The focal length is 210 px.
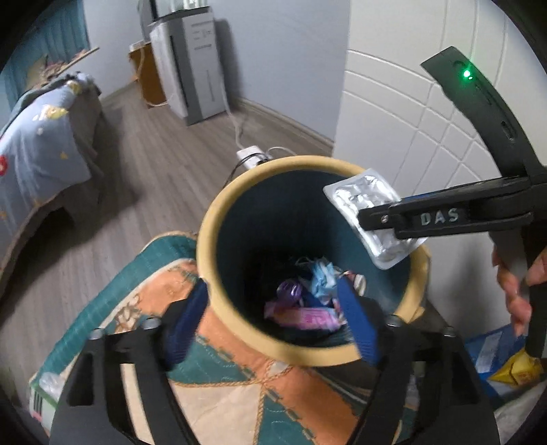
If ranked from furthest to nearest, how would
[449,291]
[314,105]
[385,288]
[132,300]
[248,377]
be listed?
[314,105], [449,291], [385,288], [132,300], [248,377]

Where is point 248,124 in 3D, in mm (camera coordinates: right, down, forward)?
(-116, -456, 868)

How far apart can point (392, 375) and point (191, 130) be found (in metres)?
1.06

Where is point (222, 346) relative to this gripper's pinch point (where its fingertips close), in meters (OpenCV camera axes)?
(-0.049, 0.079, 0.042)

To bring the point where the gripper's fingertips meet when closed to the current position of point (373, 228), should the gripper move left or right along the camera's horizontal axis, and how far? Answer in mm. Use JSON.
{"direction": "right", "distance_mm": 79}

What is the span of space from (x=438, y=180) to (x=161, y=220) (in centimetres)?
69.2

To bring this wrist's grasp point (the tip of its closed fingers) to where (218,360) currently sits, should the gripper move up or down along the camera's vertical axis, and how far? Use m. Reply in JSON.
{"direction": "down", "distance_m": 0.092}

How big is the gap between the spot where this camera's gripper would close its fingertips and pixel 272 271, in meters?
0.24

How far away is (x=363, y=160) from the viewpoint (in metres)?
0.40

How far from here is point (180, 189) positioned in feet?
2.12

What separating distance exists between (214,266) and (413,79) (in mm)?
378

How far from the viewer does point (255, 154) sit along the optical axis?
57.0 centimetres

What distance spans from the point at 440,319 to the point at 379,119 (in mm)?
490

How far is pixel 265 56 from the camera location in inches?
23.80

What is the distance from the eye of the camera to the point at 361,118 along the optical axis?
1.127ft

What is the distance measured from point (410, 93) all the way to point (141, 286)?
46.0 cm

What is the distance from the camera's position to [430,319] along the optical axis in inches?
14.74

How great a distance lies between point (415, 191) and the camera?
32.6 centimetres

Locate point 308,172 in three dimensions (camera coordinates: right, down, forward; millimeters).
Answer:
(49, -77, 292)

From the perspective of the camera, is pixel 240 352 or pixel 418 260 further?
pixel 418 260

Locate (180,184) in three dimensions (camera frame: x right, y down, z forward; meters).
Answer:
(-0.320, -0.141, 0.659)

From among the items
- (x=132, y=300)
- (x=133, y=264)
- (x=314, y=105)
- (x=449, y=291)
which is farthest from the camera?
(x=314, y=105)

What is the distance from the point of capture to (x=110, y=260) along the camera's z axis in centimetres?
49.5

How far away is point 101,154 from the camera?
0.87 m

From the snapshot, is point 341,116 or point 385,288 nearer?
point 385,288

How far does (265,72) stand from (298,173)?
0.65 m

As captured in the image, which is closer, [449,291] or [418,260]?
[418,260]
